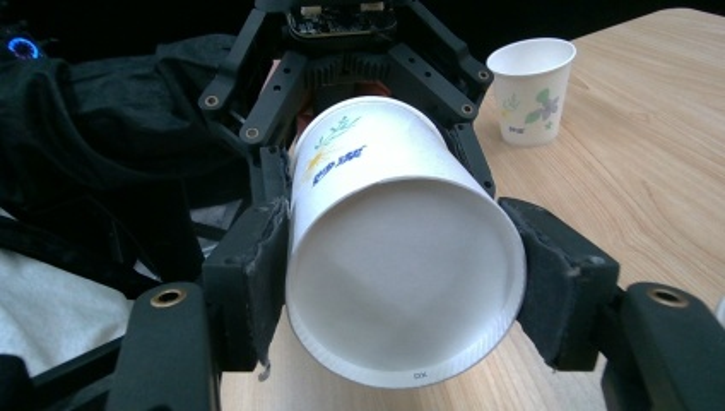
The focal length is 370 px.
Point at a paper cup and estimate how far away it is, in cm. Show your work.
Pixel: (406, 269)
Opposite edges: (292, 237), (522, 250)
Apparent span = √((522 − 292)² + (250 − 237)²) = 230 px
True span ≈ 4.9 cm
Depth = focal length × true span ÷ apparent span = 370 × 4.9 ÷ 230 = 7.9 cm
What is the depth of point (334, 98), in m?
0.192
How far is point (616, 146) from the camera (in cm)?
32.9
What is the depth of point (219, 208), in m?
1.435
